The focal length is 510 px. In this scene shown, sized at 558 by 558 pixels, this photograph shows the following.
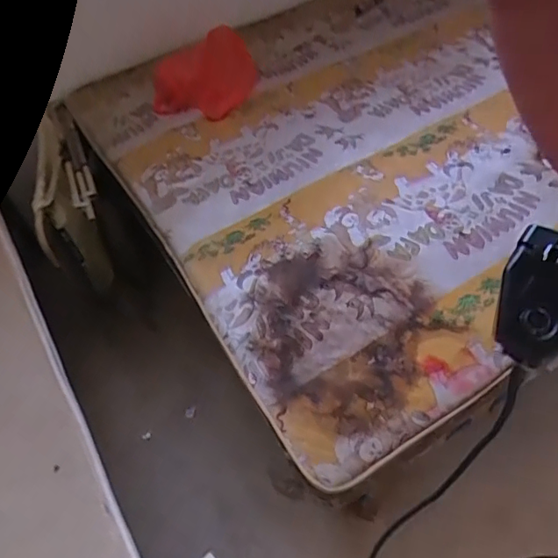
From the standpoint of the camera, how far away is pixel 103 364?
150.4cm

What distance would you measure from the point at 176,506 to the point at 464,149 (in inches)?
43.58

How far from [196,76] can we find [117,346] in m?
0.80

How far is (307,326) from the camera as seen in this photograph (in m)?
0.98

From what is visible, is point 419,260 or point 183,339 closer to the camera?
point 419,260

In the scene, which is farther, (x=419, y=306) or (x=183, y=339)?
(x=183, y=339)

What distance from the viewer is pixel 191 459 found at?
136.9 cm

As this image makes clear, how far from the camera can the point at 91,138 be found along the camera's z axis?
1.36 metres

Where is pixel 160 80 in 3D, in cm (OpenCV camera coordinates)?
(-30.8, -51.4, 132.6)

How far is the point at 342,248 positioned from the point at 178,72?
0.63 metres

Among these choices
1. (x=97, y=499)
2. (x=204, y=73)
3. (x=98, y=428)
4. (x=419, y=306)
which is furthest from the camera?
(x=98, y=428)

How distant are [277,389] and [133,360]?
2.424 feet

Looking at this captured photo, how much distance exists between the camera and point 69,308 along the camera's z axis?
1.52 meters

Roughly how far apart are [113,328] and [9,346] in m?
0.48

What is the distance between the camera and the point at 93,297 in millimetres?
1530

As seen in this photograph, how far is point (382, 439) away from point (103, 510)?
0.48 m

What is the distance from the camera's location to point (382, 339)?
37.42 inches

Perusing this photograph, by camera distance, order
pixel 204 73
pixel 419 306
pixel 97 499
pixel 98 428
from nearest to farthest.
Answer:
pixel 97 499 < pixel 419 306 < pixel 204 73 < pixel 98 428

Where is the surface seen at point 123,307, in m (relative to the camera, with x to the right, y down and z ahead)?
(-0.470, 0.086, 1.547)

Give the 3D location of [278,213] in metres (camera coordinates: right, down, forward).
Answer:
(-0.001, -0.147, 1.152)

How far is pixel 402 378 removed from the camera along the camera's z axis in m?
0.91

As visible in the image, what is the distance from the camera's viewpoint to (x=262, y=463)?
1.32 metres

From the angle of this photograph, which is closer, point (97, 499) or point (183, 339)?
point (97, 499)
